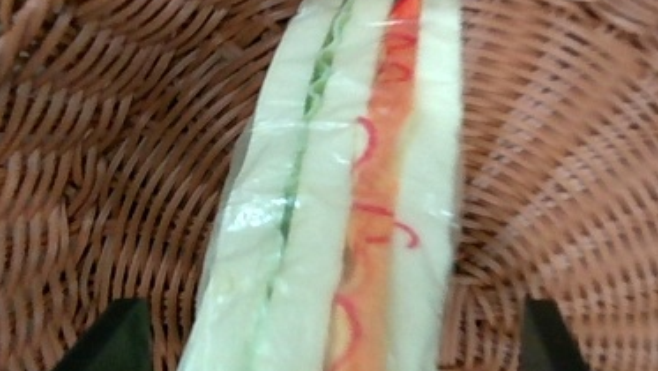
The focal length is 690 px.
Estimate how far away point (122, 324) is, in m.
0.136
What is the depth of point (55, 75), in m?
0.188
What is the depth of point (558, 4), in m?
0.210
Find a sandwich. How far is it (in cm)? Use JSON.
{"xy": [336, 283], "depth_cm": 13.3}
